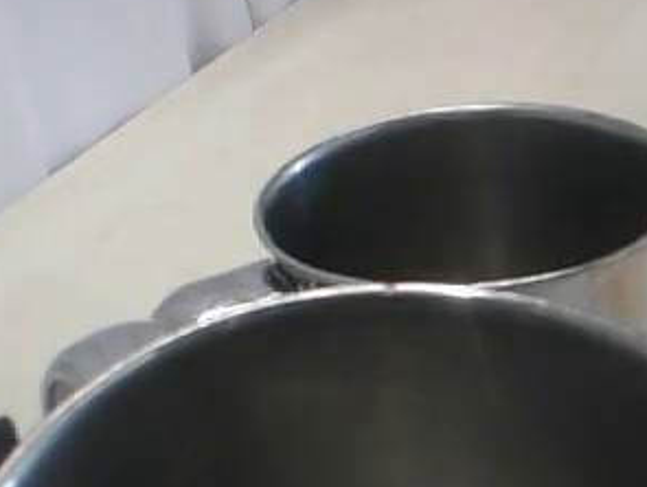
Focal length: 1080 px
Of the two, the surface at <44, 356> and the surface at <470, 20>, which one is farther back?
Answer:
the surface at <470, 20>
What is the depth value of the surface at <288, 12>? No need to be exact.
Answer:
~65 cm
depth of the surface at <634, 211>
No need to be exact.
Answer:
~22 cm
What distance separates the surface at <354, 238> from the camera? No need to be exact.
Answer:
~24 cm
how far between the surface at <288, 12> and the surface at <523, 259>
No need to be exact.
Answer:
~43 cm
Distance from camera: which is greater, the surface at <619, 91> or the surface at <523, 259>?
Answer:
the surface at <619, 91>
